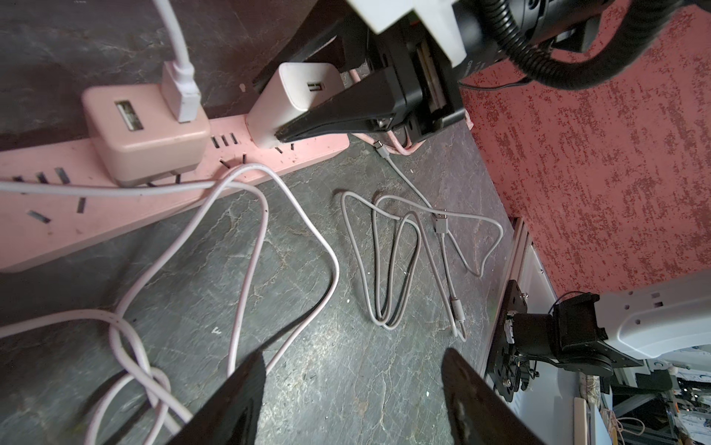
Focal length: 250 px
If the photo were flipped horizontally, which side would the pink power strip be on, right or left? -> right
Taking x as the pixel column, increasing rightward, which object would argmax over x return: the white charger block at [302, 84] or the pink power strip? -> the white charger block
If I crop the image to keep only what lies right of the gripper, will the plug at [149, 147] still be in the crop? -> no
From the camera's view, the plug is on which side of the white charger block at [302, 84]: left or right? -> left
